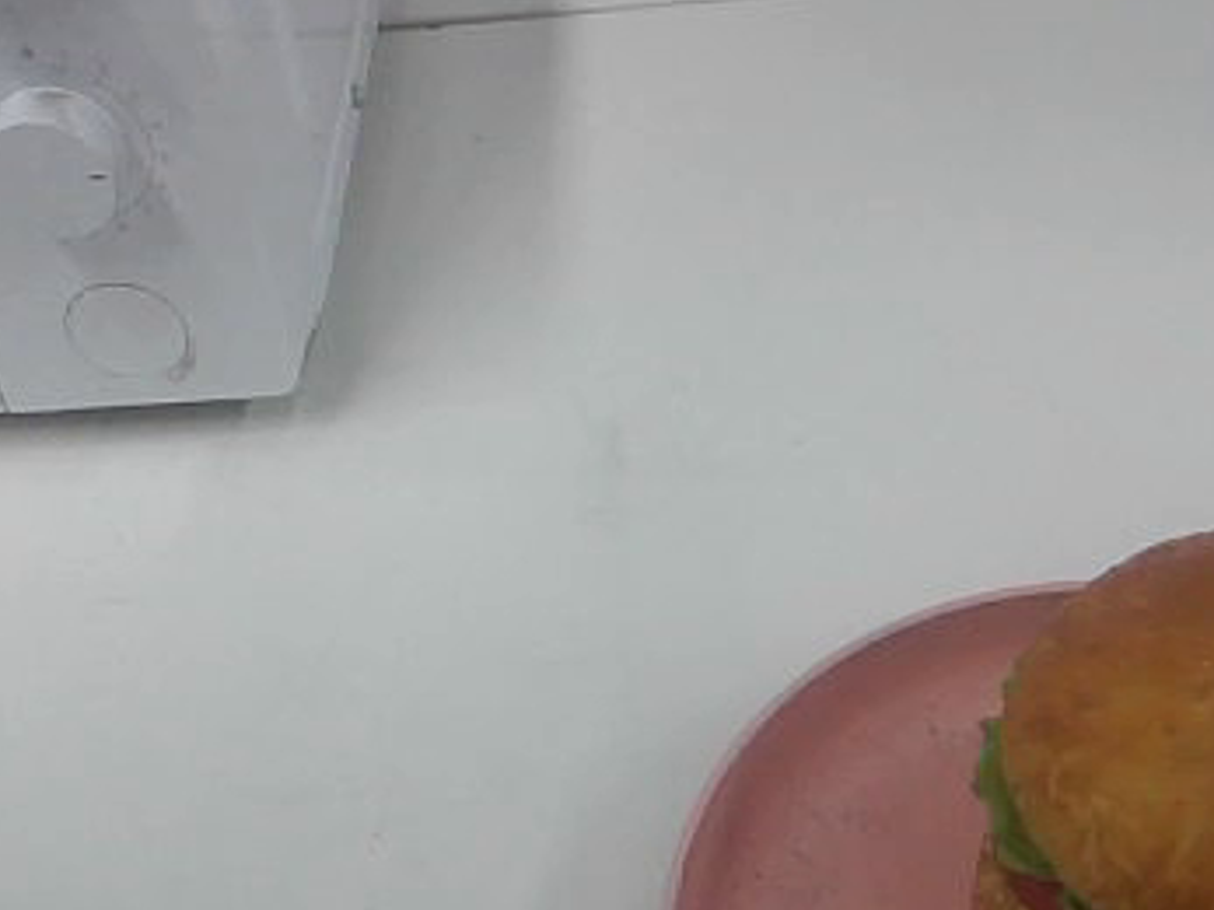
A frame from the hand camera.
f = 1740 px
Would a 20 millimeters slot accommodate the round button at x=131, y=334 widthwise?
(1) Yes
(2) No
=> 2
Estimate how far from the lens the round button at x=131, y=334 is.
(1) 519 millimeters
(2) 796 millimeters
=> 1
